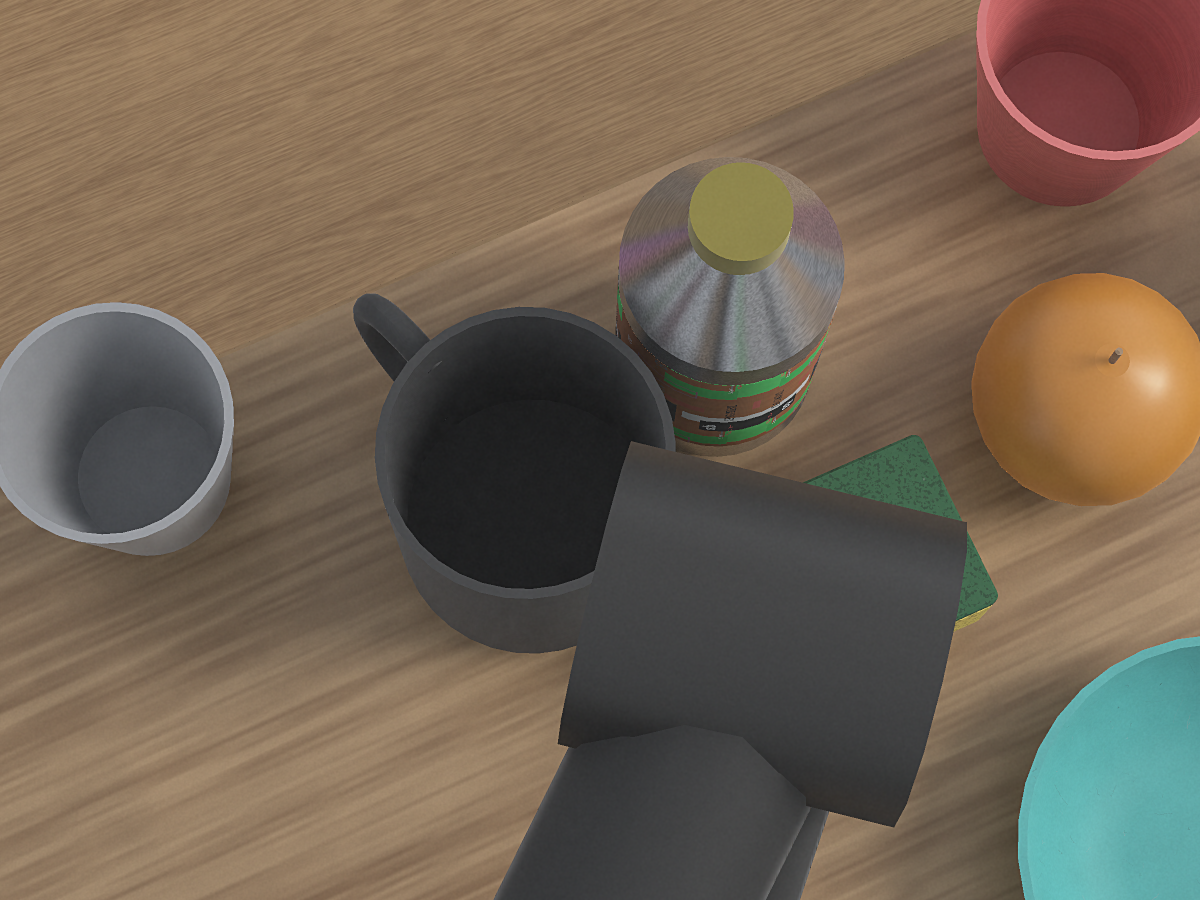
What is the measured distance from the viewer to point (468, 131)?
171.9cm

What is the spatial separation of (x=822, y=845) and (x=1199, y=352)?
20.5 centimetres

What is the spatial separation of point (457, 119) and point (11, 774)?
972mm

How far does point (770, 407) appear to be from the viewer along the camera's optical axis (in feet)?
2.61

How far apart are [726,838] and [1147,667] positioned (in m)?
0.40

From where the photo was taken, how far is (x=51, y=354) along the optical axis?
2.576ft

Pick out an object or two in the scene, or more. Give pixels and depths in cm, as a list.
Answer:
- cup [116, 429]: 84.1 cm
- bottle [729, 298]: 72.1 cm

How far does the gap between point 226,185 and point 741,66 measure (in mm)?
373

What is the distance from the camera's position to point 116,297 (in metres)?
1.69

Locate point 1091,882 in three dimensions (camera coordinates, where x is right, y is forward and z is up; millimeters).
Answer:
(162, 804, -143)

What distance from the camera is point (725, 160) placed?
752 mm

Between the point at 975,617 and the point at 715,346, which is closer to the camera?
the point at 715,346

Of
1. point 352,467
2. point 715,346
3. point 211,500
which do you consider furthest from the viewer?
point 352,467

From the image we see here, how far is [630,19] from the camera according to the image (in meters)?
1.74

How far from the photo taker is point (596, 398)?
2.689ft

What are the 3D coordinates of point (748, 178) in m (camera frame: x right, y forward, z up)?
(0.043, 0.704, 0.078)

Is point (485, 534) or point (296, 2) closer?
point (485, 534)

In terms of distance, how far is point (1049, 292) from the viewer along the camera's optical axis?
0.80 meters
